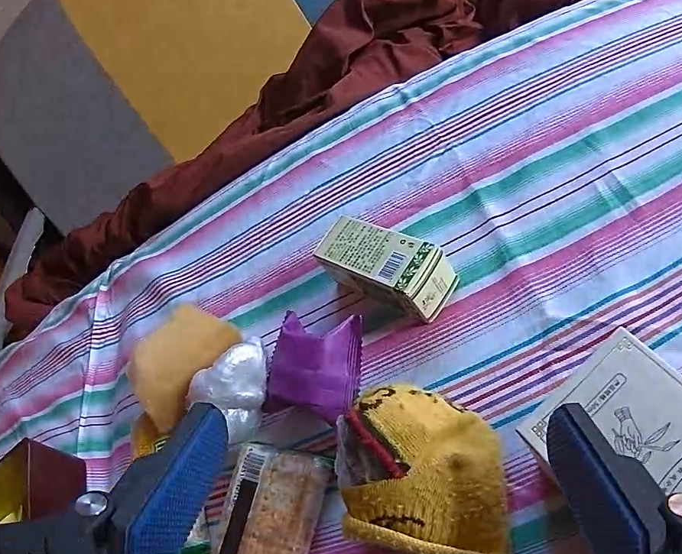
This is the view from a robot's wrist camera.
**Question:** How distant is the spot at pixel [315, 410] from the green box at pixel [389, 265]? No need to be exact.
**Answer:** 8 cm

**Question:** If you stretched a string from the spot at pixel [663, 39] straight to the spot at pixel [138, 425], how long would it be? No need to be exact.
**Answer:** 45 cm

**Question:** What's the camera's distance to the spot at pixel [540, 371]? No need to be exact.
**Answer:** 19 cm

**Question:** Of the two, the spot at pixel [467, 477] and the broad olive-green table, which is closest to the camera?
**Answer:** I can't spot any broad olive-green table.

